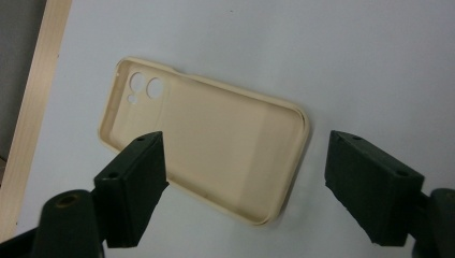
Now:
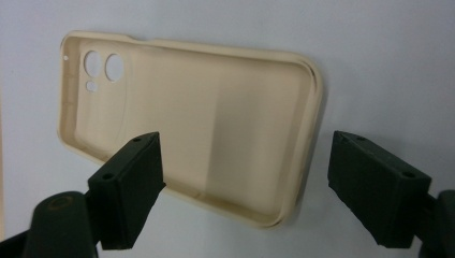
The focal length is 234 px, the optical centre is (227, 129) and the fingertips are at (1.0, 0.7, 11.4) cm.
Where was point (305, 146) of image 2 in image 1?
[292, 167]
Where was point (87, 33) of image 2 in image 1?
[139, 60]
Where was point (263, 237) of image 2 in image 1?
[252, 234]
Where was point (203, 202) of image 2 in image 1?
[209, 201]
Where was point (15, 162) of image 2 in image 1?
[49, 151]
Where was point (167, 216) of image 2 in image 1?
[178, 211]
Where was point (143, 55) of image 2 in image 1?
[180, 83]
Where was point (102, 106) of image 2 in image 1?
[138, 116]
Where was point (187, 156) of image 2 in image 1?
[201, 162]
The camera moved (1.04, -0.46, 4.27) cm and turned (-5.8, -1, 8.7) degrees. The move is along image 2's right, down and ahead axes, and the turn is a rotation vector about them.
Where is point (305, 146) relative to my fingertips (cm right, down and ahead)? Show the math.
Match in image 1: (292, 167)
Lens distortion: small
Without the rotation = (292, 167) rotated by (5.8, 1, -8.7) degrees = (299, 133)
Parallax in y = 133 - 146 = -13 px
Pixels from centre = 133 - 129 = 4 px
Depth = (focal length * move down - pixels from centre * move ahead) / parallax = (234 * (-0.46) - 4 * 4.27) / (-13) = (-107.64 - 17.08) / (-13) = -124.72 / (-13) = 9.6 cm
Right of the camera = (x - centre x) * depth / focal length = (305 - 227) * 9.6 / 234 = 3.2 cm
Down from the camera = (y - centre y) * depth / focal length = (146 - 129) * 9.6 / 234 = 0.7 cm
Offset = (right, down, depth) - fingertips = (3.2, 0.7, 9.6) - (1.0, 0.7, 11.4) = (2.2, 0.0, -1.8) cm
Between the fingers? maybe
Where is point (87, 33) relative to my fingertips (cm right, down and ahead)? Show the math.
Match in image 1: (139, 60)
Lens distortion: small
Without the rotation = (139, 60) rotated by (5.8, 1, -8.7) degrees = (129, 48)
Parallax in x = 129 - 87 = 42 px
Pixels from centre = 129 - 227 = -98 px
Depth = (focal length * move right - pixels from centre * move ahead) / parallax = (234 * 1.04 - (-98) * 4.27) / 42 = (243.36 - (-418.46)) / 42 = 661.82 / 42 = 15.8 cm
Right of the camera = (x - centre x) * depth / focal length = (87 - 227) * 15.8 / 234 = -9.5 cm
Down from the camera = (y - centre y) * depth / focal length = (33 - 129) * 15.8 / 234 = -6.5 cm
Offset = (right, down, depth) - fingertips = (-9.5, -6.5, 15.8) - (1.0, 0.7, 11.4) = (-10.5, -7.2, 4.4) cm
Between the fingers? no
